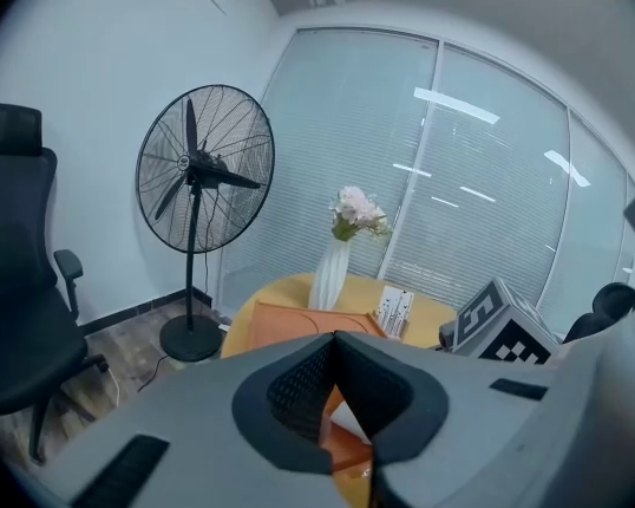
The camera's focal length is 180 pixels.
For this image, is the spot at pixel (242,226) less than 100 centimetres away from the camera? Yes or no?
Yes.
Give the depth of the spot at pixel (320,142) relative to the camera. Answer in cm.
Roughly 94.4 centimetres.
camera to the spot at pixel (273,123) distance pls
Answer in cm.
It's 102.1 centimetres away.
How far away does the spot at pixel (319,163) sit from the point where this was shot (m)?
It's roughly 0.967 metres from the lens.
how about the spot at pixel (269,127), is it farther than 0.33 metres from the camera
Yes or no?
Yes.
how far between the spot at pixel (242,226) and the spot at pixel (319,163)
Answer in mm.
Best guess: 581 millimetres.
